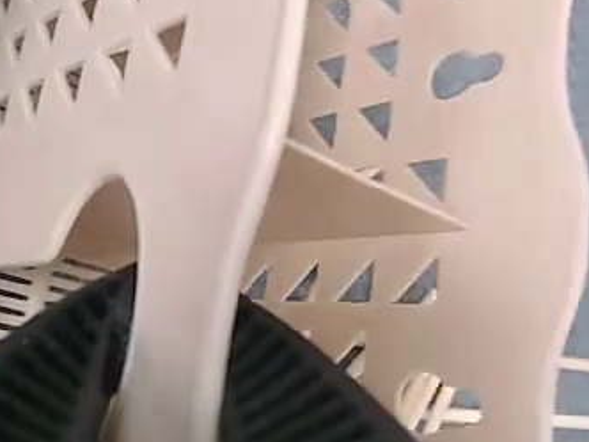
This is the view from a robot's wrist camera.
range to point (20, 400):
10 cm
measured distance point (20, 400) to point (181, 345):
2 cm
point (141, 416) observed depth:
11 cm
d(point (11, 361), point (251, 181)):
4 cm
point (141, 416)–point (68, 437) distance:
2 cm
